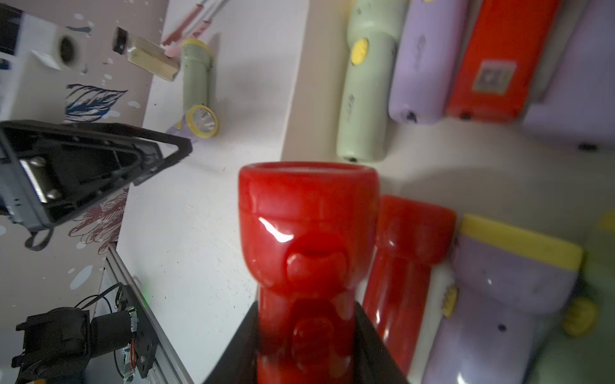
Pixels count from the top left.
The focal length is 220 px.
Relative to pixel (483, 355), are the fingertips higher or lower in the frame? higher
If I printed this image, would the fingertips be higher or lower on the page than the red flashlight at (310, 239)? lower
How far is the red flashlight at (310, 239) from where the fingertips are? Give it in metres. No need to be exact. 0.05
